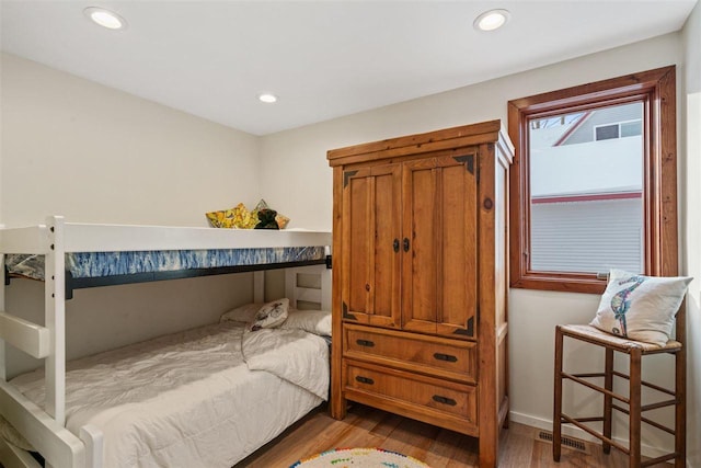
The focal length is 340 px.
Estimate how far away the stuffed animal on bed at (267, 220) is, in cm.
287.1
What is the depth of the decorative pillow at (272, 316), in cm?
274.7
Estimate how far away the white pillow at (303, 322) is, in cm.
266.2
